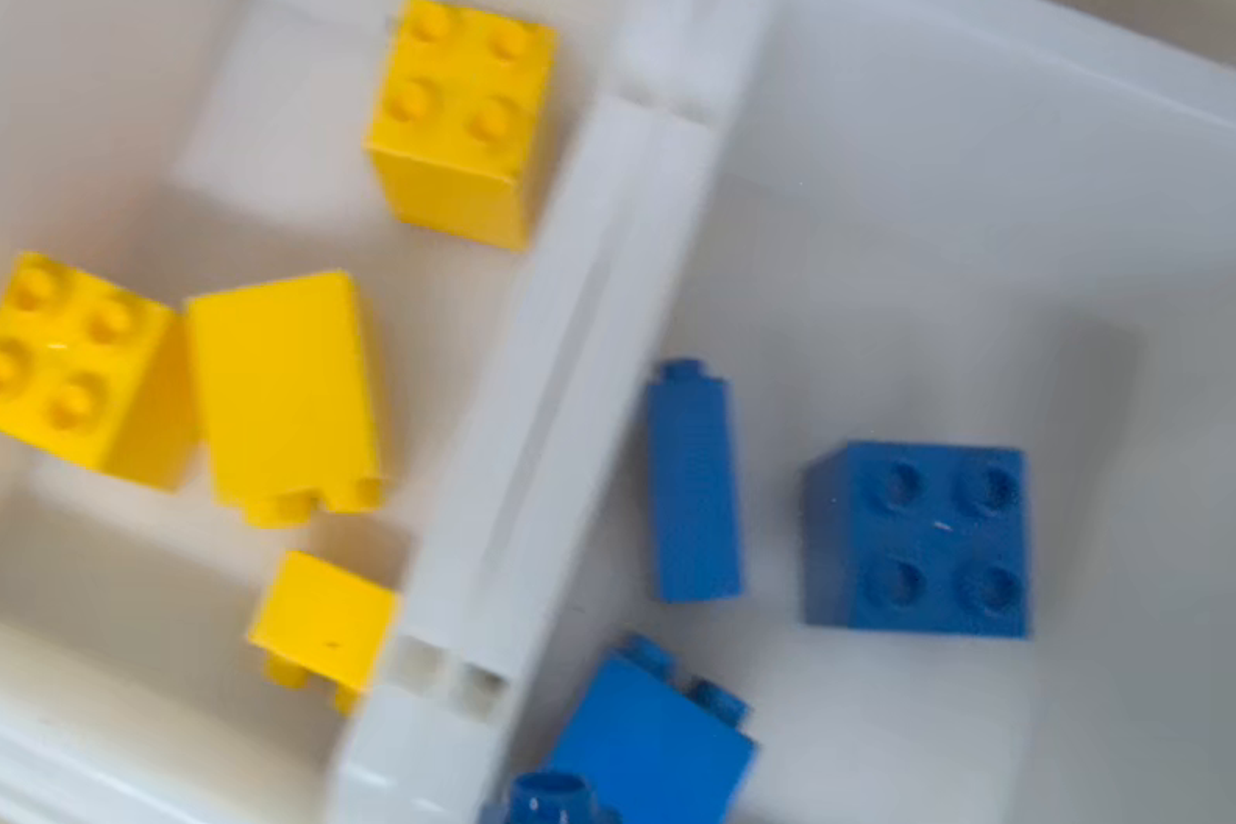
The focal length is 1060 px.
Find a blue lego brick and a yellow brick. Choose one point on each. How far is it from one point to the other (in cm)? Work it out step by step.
Blue lego brick: at (909, 511), depth ≈ 18.6 cm
Yellow brick: at (77, 367), depth ≈ 19.8 cm
Offset in the image plane ≈ 15.4 cm
Depth offset = 19.8 - 18.6 = 1.2 cm
Total distance = √(offset in the image plane² + depth offset²) = √(15.4² + 1.2²) = 15.4 cm
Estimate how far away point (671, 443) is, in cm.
19.7
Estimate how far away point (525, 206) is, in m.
0.22
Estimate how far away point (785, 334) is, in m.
0.23
